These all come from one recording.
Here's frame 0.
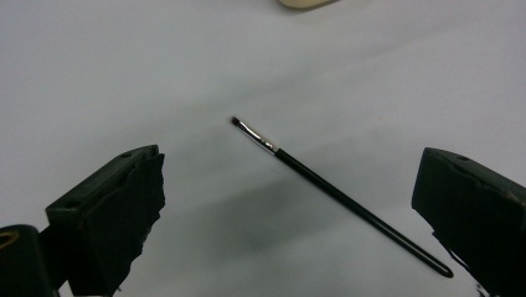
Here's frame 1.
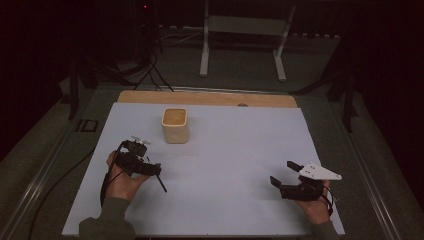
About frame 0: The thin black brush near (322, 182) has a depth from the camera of 16.0 centimetres.
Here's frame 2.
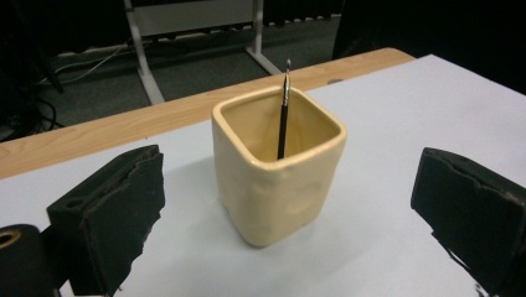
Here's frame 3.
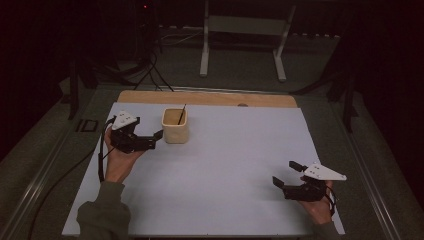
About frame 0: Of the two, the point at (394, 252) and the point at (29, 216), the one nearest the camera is the point at (394, 252).
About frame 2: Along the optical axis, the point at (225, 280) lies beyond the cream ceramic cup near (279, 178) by 5.0 centimetres.
